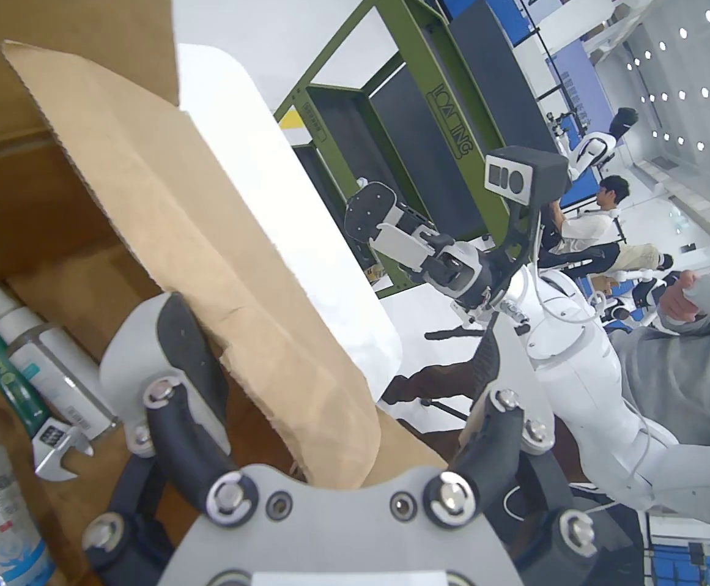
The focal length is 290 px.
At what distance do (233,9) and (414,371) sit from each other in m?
2.055

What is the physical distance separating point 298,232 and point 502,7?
13.749ft

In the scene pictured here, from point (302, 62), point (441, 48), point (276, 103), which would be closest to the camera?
point (441, 48)

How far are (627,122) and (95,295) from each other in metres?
3.781

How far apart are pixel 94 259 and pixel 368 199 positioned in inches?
10.19

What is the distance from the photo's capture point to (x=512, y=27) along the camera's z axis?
2.984m

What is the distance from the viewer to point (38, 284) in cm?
21.8

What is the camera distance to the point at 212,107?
0.390 meters

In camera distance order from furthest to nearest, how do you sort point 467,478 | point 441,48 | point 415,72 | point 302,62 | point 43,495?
point 302,62, point 441,48, point 415,72, point 43,495, point 467,478

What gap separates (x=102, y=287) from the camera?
25.0 cm

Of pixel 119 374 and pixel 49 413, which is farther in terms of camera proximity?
pixel 49 413

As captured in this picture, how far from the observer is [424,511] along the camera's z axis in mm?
54

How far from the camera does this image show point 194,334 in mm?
99

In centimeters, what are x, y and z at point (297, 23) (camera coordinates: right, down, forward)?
(-34.6, -163.0, 169.8)

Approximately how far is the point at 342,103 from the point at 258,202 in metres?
0.777

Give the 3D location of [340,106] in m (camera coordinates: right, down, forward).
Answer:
(-0.048, -0.617, 0.962)

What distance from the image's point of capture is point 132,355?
7.7 centimetres

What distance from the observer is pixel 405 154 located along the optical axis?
3.749 ft

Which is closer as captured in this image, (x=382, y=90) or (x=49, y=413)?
(x=49, y=413)

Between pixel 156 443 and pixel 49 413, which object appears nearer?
pixel 156 443

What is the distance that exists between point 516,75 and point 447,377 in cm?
100.3

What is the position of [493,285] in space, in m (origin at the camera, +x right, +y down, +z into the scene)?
(0.137, -0.008, 0.291)

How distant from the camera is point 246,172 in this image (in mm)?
404
